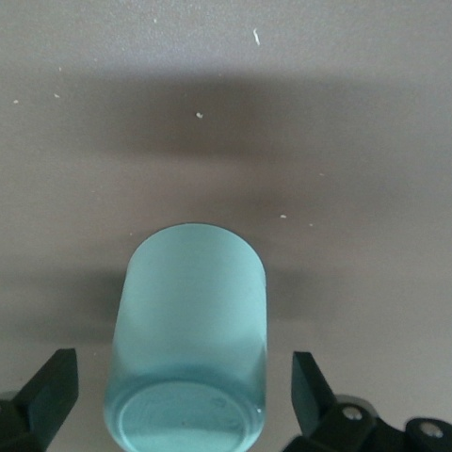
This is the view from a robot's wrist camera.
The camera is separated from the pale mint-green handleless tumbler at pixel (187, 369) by 112 mm.
